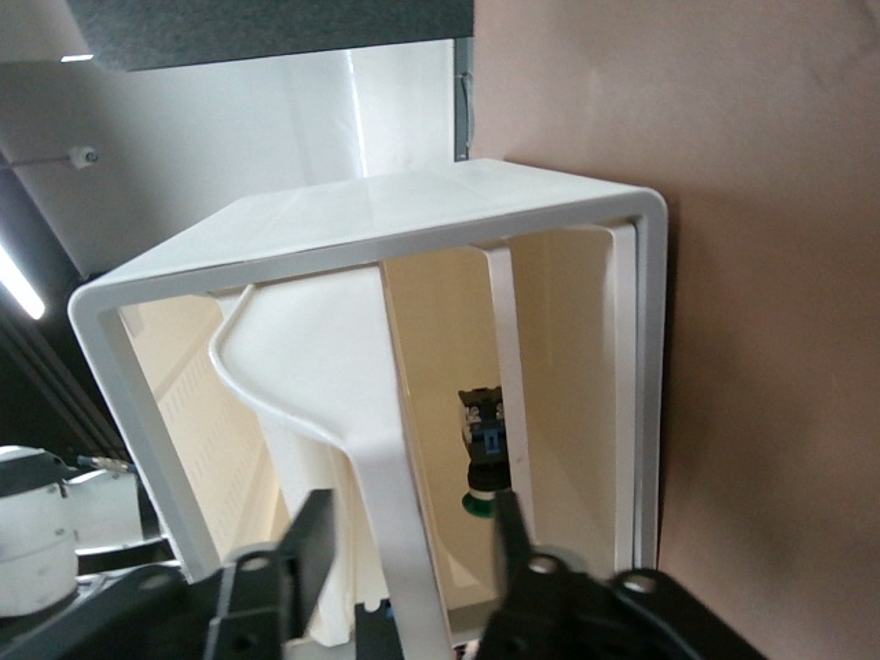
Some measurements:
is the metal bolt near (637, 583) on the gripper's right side Yes.
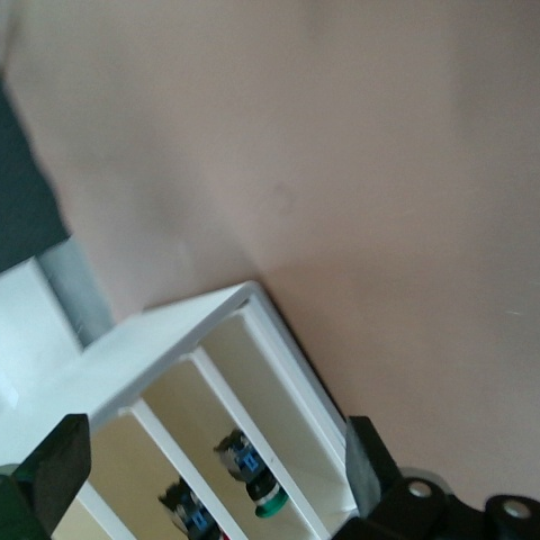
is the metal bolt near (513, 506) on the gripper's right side Yes.
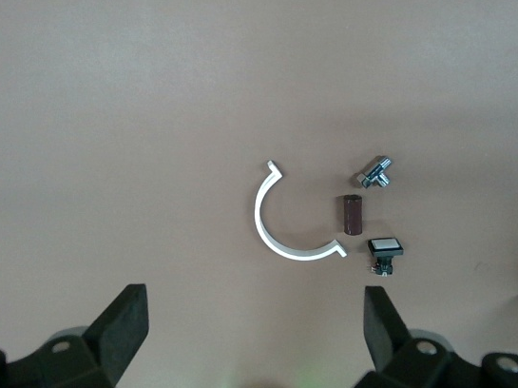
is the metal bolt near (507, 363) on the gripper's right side Yes.
